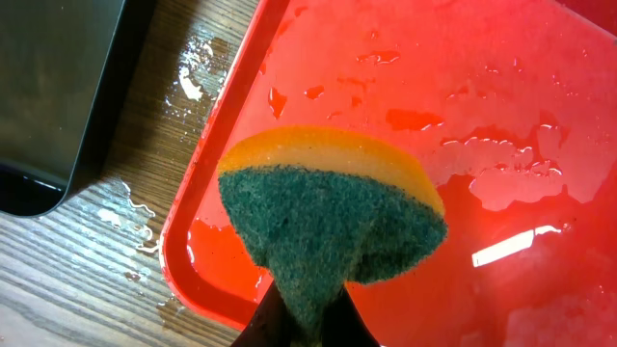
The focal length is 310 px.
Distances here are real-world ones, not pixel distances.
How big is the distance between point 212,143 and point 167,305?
12.5cm

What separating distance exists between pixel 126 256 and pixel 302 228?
0.198 meters

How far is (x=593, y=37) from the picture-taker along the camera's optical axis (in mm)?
208

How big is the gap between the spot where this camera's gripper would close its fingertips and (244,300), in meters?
0.150

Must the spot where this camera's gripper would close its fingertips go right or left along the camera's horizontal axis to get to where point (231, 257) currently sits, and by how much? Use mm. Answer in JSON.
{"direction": "left", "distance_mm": 54}

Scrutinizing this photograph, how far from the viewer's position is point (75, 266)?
0.217 m

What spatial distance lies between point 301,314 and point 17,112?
0.233 metres

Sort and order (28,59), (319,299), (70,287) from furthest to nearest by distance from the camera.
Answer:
(70,287) → (28,59) → (319,299)

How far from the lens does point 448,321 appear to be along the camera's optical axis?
0.239 metres

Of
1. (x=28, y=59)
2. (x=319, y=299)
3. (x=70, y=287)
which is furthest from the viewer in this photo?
(x=70, y=287)

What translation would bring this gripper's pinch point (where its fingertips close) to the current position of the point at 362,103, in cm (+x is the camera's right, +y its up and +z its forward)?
(3.6, 8.1, 11.3)

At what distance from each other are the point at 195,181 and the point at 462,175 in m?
0.182

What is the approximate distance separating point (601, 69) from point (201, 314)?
32.2cm

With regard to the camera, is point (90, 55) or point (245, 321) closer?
point (90, 55)

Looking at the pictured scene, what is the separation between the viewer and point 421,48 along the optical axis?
20.4cm

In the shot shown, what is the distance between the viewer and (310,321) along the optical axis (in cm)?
6.5

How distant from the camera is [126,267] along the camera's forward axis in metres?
0.219

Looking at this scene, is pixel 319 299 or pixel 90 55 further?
pixel 90 55

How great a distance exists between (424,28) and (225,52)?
5.12 inches

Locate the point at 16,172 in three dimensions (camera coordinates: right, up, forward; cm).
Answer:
(-18.9, 0.2, 20.0)

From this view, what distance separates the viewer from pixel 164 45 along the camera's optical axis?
19.6 centimetres

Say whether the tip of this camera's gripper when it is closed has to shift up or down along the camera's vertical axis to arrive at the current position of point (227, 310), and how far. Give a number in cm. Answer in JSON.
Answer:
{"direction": "down", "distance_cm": 6.2}

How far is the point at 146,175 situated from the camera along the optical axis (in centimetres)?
20.9

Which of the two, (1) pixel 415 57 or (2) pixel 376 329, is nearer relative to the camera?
(1) pixel 415 57

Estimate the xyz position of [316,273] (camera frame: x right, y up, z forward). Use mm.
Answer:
(2, -23, 72)

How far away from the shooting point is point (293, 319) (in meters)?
0.065

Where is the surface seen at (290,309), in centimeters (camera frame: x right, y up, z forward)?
(-0.4, -2.9, 6.8)
